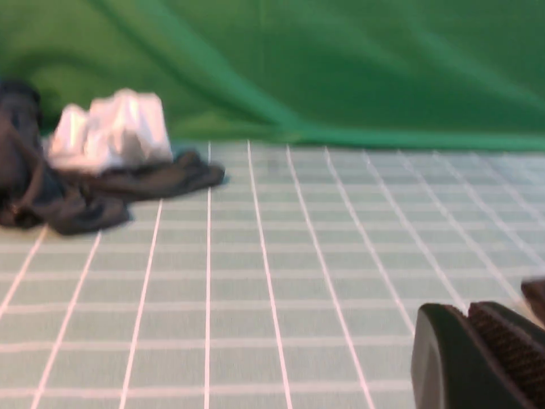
Judge whether pixel (267,252) lies more than 0.17 metres away from the camera. True or false? True.
From where the camera stands, is pixel (388,146) or pixel (44,186) closer? Answer in a sentence. Looking at pixel (388,146) and pixel (44,186), the camera sits closer to pixel (44,186).
Need the closer of pixel (238,129) and pixel (301,185) to the camera. Answer in a sentence. Of pixel (238,129) and pixel (301,185), the lower depth value goes to pixel (301,185).
Compare pixel (535,62) with pixel (147,166): which one is closer to the camera? Answer in a sentence. In the depth comparison of pixel (535,62) and pixel (147,166), the closer one is pixel (147,166).
